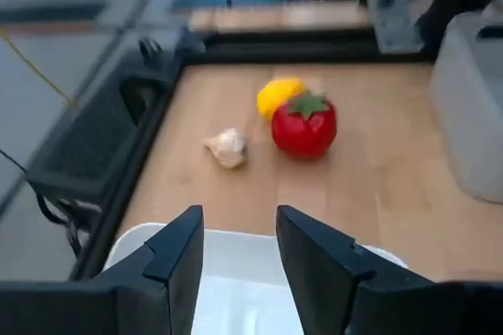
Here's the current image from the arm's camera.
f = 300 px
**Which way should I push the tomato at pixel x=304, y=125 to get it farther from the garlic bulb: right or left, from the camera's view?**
Right.

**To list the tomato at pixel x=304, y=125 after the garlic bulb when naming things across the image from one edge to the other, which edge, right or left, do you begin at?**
Left.

